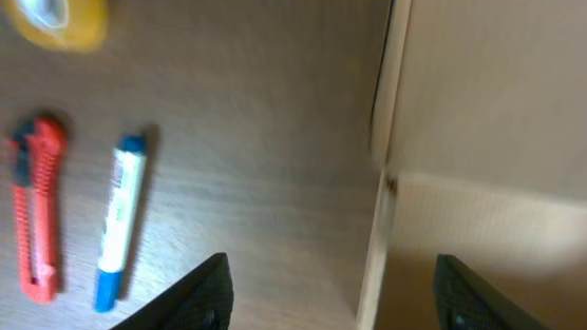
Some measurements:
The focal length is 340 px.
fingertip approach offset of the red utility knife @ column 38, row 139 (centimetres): 14
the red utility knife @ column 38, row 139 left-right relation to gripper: left
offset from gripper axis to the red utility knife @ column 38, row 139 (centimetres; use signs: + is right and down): [-20, 2]
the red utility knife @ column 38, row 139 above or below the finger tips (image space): above
